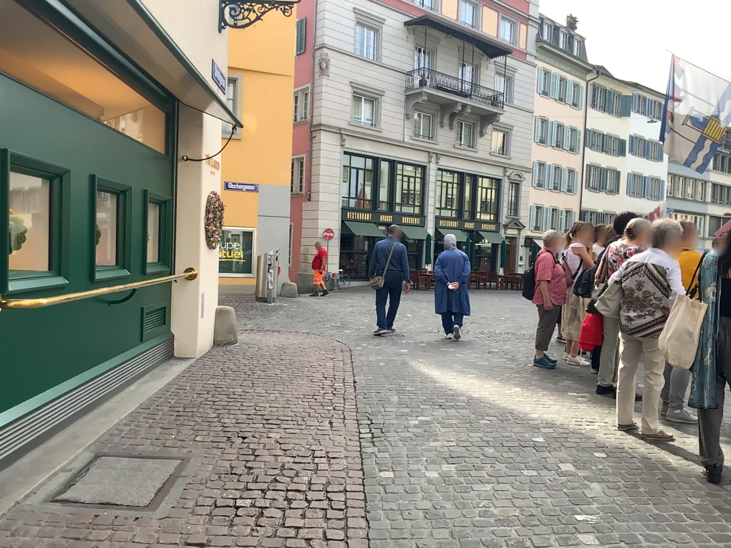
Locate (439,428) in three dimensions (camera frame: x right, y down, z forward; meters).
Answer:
(0.59, 1.13, 4.47)

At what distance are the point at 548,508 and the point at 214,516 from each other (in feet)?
5.54

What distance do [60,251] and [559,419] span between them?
3870 mm

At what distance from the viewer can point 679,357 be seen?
364cm

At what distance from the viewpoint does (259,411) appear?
4777 millimetres

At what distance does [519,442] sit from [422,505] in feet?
3.98

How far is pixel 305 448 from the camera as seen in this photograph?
4.00 metres

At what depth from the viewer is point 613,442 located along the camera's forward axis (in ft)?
13.5

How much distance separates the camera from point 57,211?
168 inches

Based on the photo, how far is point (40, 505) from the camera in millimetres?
3014

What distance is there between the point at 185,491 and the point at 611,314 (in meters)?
3.30

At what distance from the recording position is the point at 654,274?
4.25 metres

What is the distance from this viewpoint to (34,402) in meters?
3.72

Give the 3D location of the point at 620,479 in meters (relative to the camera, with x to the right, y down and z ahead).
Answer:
(1.49, 1.18, 3.49)

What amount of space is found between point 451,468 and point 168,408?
2.31 m

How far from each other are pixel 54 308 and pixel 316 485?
207 centimetres

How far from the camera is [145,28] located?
3609 millimetres

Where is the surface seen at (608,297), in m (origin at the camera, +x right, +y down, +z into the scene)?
(1.87, 0.17, 4.59)
